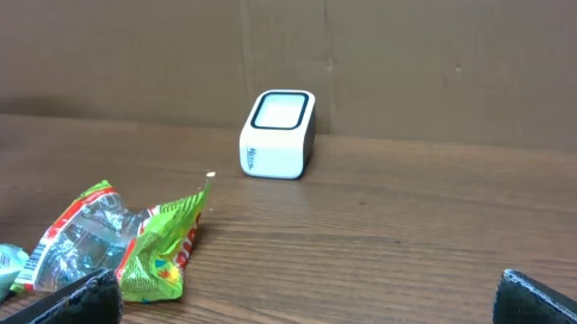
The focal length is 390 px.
point (278, 251) depth estimate = 39.8 centimeters
est. distance point (191, 317) to point (429, 36) = 47.0 centimeters
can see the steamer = false
plain cardboard wall (x, y) = (465, 32)
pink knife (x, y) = can't see any pink knife
